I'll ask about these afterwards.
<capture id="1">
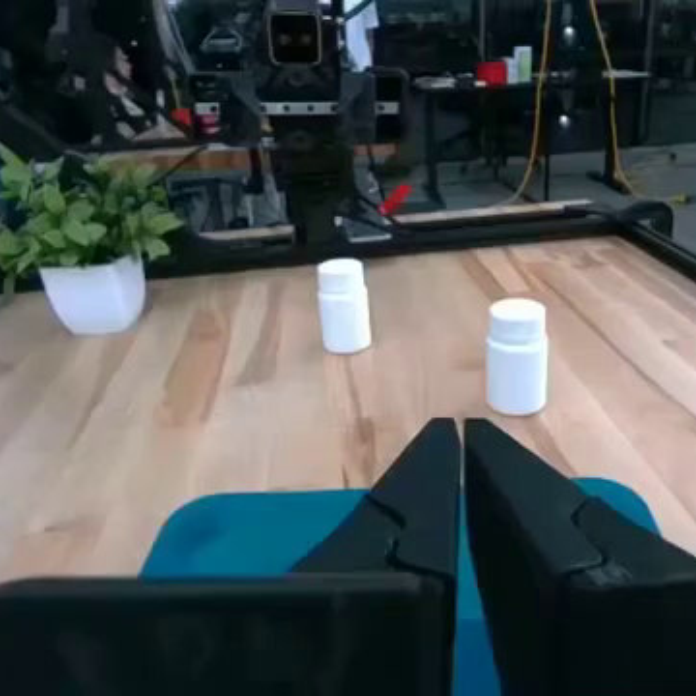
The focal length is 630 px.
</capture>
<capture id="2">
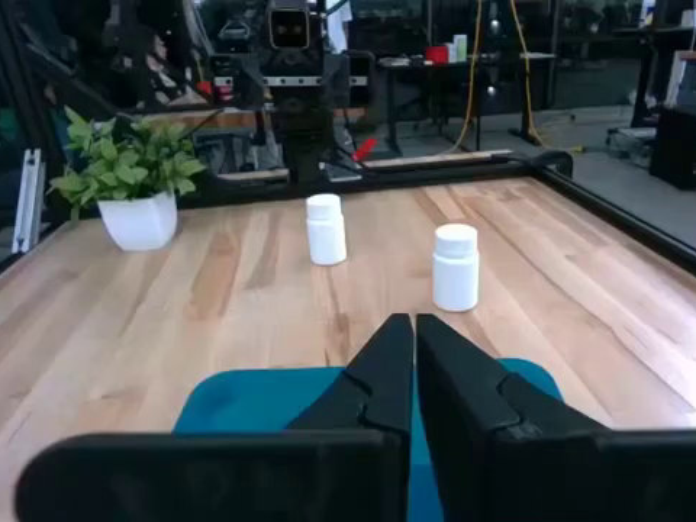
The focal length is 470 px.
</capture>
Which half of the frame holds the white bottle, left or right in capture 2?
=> Right.
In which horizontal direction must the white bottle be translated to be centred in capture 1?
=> Left.
